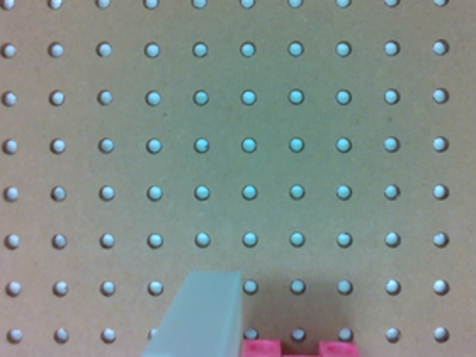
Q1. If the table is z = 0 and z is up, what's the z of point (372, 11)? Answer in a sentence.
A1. Relative to the table, the height of point (372, 11) is 0.0 cm.

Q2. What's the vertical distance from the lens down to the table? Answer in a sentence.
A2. The lens's height over the table is 27.7 cm.

